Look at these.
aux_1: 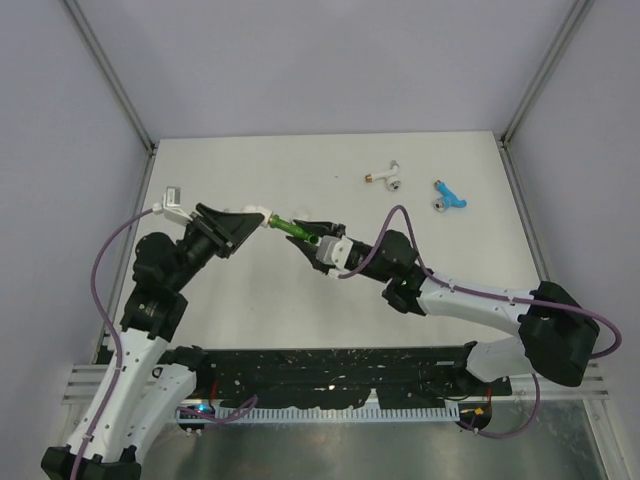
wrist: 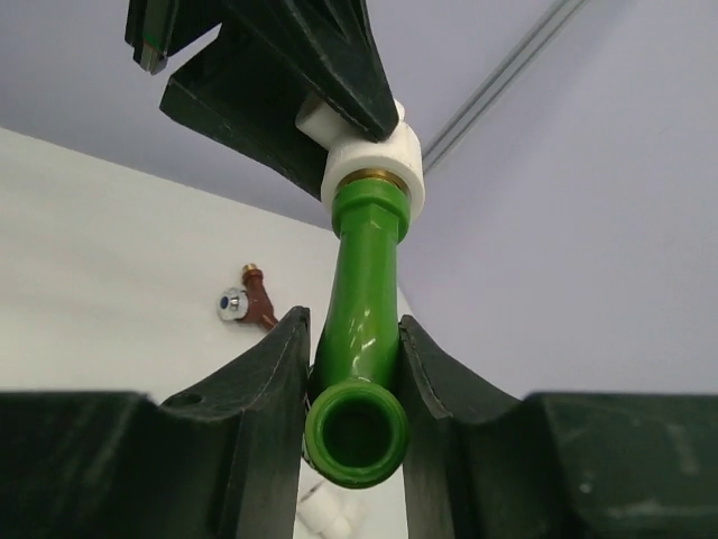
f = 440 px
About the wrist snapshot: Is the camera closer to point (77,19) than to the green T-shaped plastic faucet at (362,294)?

no

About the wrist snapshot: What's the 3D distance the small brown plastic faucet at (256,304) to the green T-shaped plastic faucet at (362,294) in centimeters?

40.9

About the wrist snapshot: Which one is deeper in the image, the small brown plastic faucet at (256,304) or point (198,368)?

small brown plastic faucet at (256,304)

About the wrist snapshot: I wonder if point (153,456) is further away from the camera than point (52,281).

no

